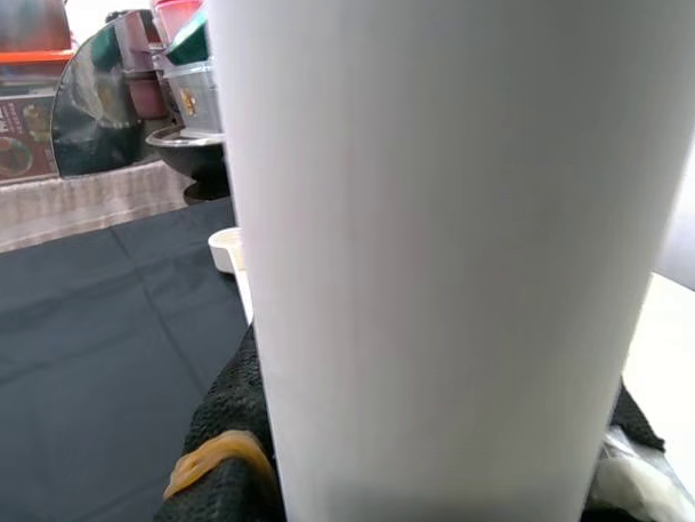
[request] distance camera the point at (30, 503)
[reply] 28.5 centimeters
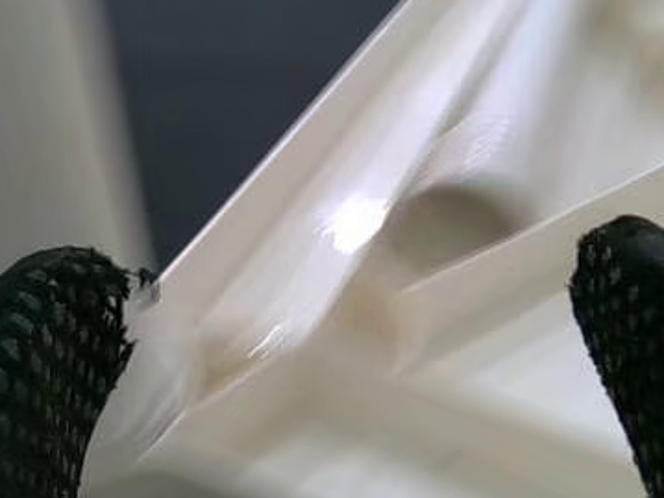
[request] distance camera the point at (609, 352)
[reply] 9.4 centimeters
